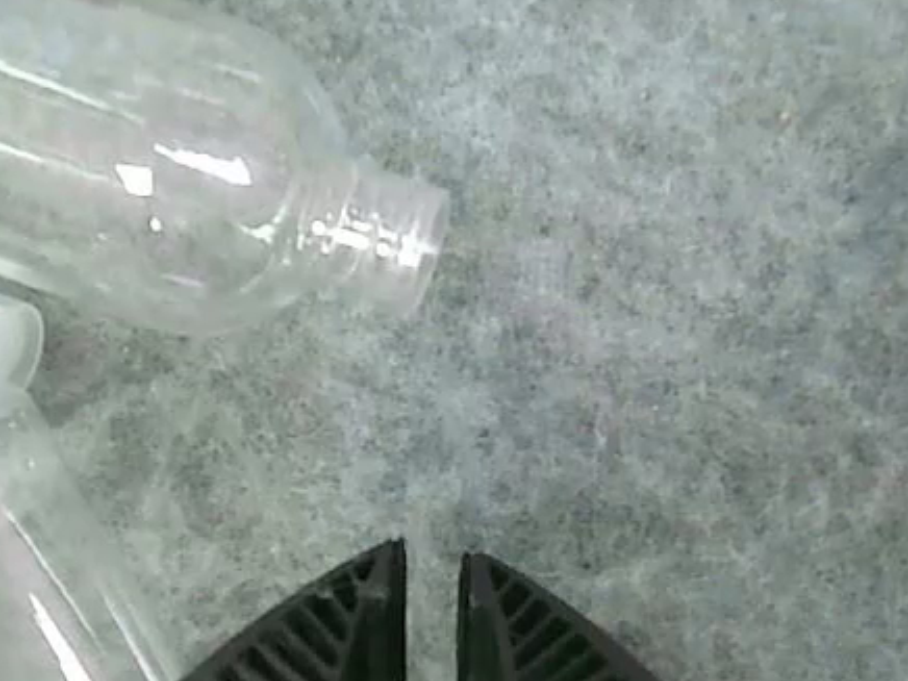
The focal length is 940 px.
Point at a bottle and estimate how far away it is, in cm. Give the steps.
Pixel: (61, 134)
Opposite edges: (55, 290), (154, 0)
Apparent size = √((154 − 55)² + (290 − 0)²) = 306 px
Actual size ≈ 5.0 cm
Depth = focal length × actual size ÷ apparent size = 940 × 5.0 ÷ 306 = 15.4 cm
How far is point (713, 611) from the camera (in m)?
0.146
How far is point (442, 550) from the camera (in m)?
0.145
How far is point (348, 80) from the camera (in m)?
0.154
